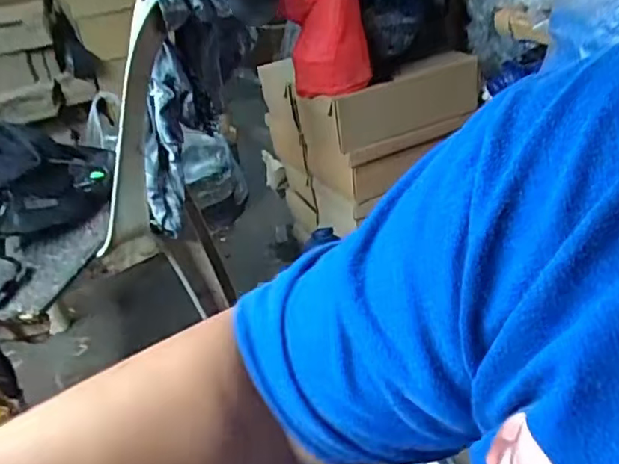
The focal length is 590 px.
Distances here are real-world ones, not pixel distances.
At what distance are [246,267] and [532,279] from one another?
4.499ft

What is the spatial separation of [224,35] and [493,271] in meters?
0.837

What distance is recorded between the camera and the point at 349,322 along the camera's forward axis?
0.798 ft

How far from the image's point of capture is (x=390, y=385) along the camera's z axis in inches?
9.17

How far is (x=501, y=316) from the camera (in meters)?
0.187

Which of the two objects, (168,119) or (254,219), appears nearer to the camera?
(168,119)

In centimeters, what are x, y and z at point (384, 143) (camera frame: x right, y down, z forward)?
(13.8, -16.4, 109.4)

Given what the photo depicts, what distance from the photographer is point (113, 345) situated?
1.486m

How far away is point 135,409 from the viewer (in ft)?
0.903

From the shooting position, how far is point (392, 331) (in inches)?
8.84

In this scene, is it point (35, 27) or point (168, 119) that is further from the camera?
point (35, 27)

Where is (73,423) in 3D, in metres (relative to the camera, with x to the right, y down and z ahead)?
(-0.108, 0.088, 0.271)

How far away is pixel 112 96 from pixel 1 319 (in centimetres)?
91.3

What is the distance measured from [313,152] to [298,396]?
0.919 meters

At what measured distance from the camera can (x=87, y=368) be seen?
1306 mm

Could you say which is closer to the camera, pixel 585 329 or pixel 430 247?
pixel 585 329

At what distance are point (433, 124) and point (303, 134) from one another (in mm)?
250

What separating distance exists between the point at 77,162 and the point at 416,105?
1.943 feet

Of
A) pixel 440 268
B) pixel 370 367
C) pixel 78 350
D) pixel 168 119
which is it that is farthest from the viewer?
pixel 78 350

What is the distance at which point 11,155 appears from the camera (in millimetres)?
931

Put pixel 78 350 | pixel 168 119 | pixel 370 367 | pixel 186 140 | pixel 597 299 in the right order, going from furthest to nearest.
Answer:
pixel 186 140 → pixel 78 350 → pixel 168 119 → pixel 370 367 → pixel 597 299

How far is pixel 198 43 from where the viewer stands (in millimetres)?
948

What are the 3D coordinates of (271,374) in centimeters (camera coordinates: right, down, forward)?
(-1.8, 6.8, 28.0)
